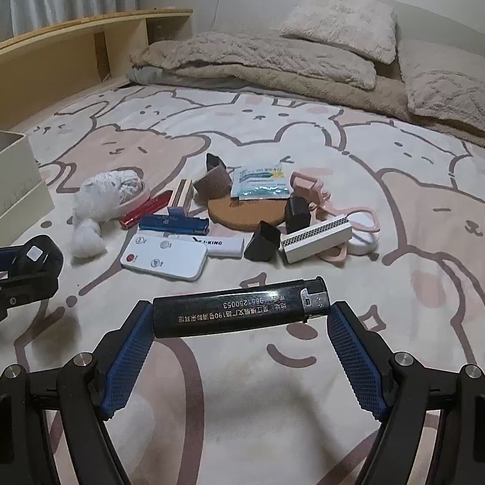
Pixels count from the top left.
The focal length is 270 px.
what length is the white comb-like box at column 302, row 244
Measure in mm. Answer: 64
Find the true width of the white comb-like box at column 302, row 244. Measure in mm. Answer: 24
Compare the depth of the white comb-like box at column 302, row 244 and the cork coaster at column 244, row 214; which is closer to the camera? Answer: white comb-like box
